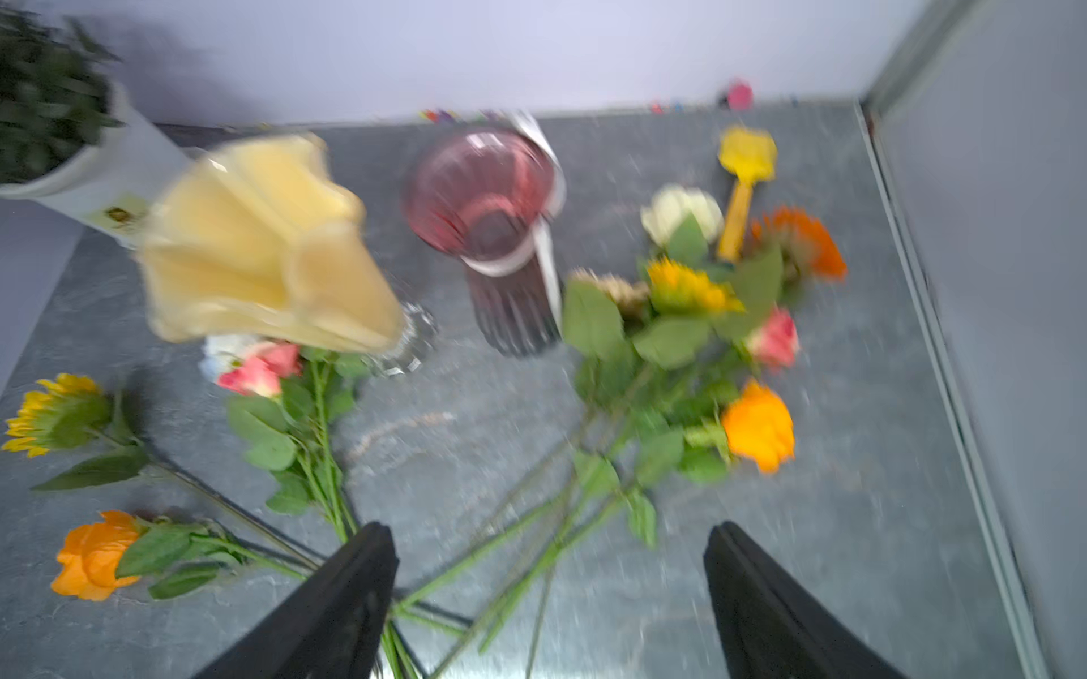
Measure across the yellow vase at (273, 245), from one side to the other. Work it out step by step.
Real span: about 13.2 cm
Edge pixels: (268, 335), (280, 136)
Apparent span = sqrt((280 - 268)^2 + (335 - 136)^2) = 199 px
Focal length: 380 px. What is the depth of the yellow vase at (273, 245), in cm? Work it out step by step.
Depth = focal length * real span / apparent span = 380 * 13.2 / 199 = 25.2 cm
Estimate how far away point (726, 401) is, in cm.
37.5
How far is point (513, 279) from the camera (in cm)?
31.1
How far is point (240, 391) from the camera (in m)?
0.400
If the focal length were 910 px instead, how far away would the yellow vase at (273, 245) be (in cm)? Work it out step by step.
Depth = focal length * real span / apparent span = 910 * 13.2 / 199 = 60.4 cm
